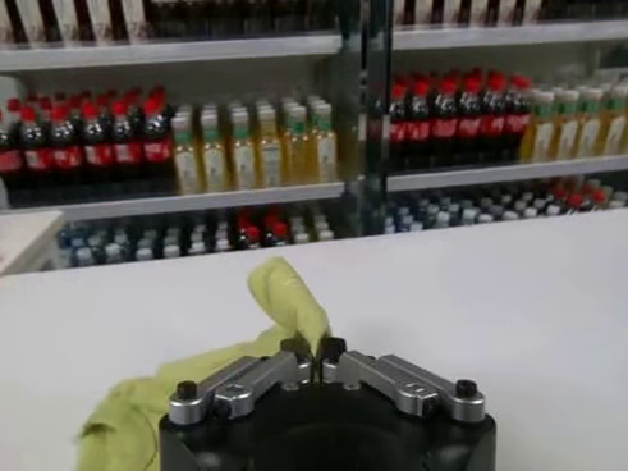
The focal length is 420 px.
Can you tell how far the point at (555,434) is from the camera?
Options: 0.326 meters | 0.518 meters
0.326 meters
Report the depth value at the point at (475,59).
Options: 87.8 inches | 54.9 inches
54.9 inches
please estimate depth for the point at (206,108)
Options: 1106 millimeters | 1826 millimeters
1106 millimeters
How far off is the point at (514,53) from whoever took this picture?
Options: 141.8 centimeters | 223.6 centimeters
141.8 centimeters
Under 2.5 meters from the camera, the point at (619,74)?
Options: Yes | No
Yes
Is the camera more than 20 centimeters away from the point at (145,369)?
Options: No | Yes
Yes
